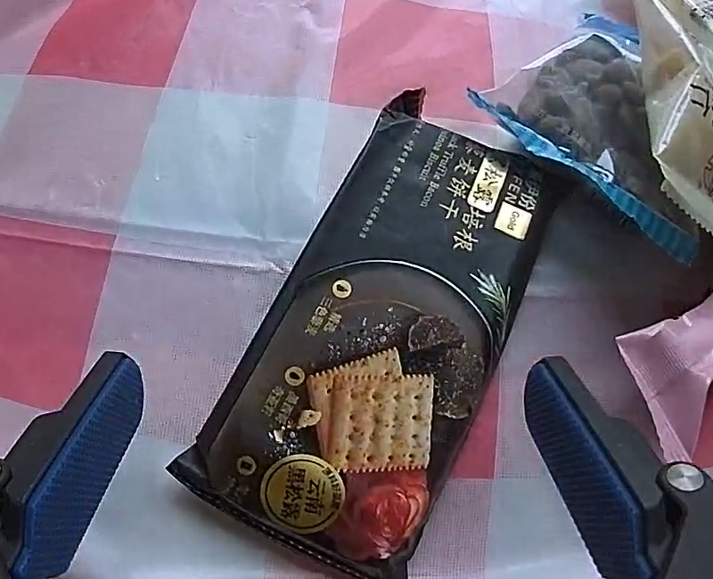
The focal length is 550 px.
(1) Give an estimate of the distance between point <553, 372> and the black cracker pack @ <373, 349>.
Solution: 4.4 centimetres
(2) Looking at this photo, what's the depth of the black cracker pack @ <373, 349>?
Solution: Its depth is about 13.2 centimetres.
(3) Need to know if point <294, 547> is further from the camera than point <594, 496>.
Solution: yes
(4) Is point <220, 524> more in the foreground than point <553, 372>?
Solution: no
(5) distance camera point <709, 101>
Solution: Looks like 11.6 centimetres.
